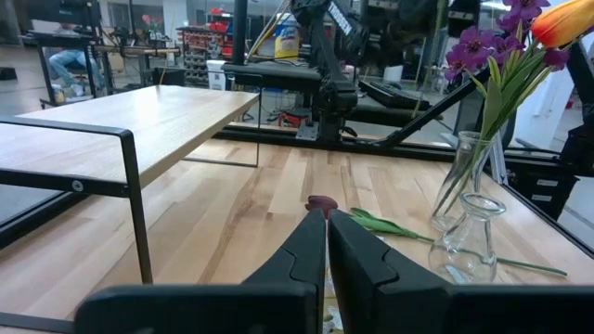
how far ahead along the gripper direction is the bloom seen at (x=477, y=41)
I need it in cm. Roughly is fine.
roughly 27 cm
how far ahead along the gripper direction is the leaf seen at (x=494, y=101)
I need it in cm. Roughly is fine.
roughly 24 cm
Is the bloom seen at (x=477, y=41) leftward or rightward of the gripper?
right
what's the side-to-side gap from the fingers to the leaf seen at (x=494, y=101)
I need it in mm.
204 mm to the right
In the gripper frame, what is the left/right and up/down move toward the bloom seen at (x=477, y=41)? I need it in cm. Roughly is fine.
19 cm to the right, then 8 cm up
